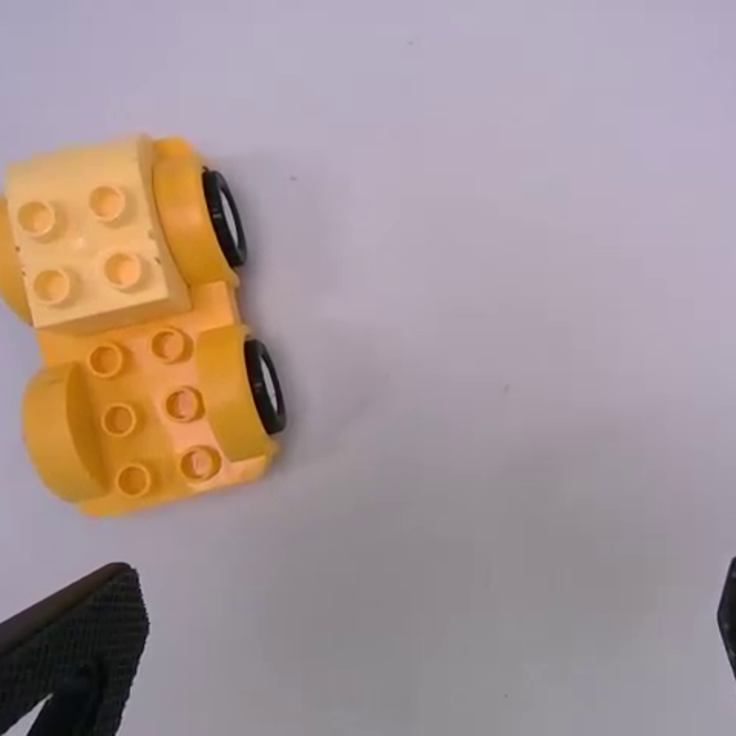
How far should the end effector advance along its axis to be level with the pale yellow block at (95, 259)? Reply in plain English.
=> The approach depth from the fingertips to the pale yellow block at (95, 259) is about 66 millimetres.
What planar move lines the claw up with the pale yellow block at (95, 259), no forward motion? Reply in plain English.
=> The in-plane displacement between the gripper axis and the pale yellow block at (95, 259) amounts to 78 millimetres to the left and 36 millimetres up.
